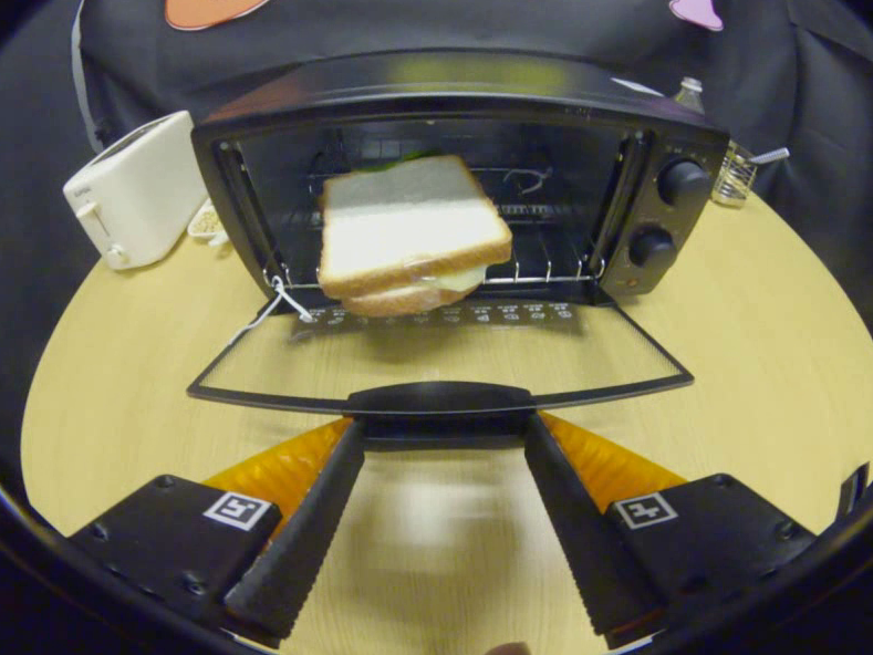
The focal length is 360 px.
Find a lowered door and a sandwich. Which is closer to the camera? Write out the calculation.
Lowered door: pixel (439, 364), depth ≈ 26.1 cm
Sandwich: pixel (408, 235), depth ≈ 20.4 cm
Depths: 20.4 < 26.1
Closer to the camera: sandwich
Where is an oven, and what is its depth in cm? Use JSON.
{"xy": [558, 196], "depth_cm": 32.7}
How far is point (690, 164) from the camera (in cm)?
18.0
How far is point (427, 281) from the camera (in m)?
0.20
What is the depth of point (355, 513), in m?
0.17
